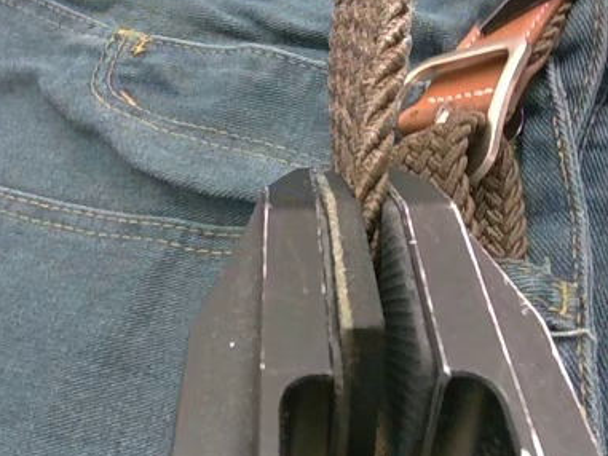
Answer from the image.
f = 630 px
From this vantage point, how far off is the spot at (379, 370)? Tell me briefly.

Roughly 6.6 cm.

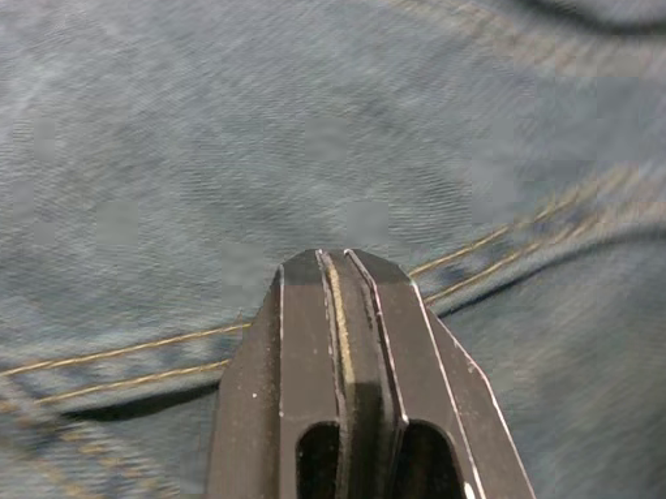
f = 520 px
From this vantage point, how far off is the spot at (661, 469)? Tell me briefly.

Roughly 8.7 cm.

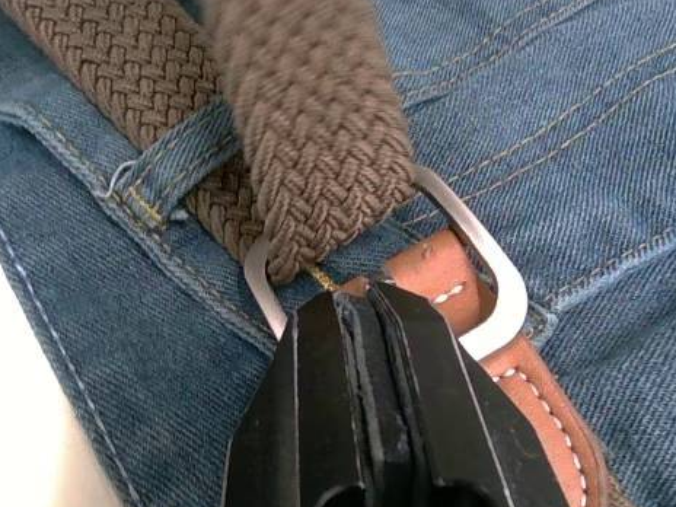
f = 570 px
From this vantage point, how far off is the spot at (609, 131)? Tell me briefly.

Roughly 13.4 cm.

